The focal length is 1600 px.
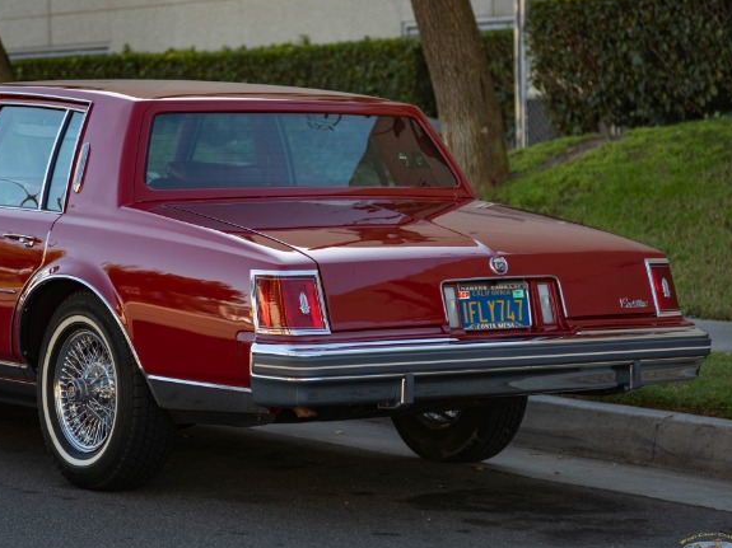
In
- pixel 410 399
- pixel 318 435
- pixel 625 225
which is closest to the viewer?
pixel 410 399

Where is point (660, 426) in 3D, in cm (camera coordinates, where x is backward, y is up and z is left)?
(-723, -69, -133)

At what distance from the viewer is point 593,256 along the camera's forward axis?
247 inches

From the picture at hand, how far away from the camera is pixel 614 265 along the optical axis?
249 inches

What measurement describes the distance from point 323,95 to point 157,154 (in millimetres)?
998

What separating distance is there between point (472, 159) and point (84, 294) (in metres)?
8.29

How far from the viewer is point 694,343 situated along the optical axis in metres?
6.34

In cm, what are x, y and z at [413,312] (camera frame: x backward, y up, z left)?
(-585, -14, -17)

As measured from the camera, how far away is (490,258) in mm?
6024

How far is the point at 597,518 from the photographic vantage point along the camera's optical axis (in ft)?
20.2

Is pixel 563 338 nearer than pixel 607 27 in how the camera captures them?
Yes

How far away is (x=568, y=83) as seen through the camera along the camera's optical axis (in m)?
16.0

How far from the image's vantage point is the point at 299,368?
555cm

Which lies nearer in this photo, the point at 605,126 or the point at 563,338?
the point at 563,338

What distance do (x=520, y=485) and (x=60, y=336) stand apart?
2.04 meters

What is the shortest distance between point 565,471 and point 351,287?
187 cm

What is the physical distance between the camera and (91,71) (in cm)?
2219

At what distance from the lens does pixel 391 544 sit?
18.6 ft

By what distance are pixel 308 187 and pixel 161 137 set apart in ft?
2.17

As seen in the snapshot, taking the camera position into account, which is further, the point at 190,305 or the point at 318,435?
the point at 318,435

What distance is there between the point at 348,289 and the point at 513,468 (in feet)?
6.05

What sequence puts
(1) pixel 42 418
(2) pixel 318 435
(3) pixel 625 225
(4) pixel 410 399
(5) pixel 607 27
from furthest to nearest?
1. (5) pixel 607 27
2. (3) pixel 625 225
3. (2) pixel 318 435
4. (1) pixel 42 418
5. (4) pixel 410 399

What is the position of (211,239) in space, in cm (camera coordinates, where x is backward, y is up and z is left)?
(-598, 13, 58)
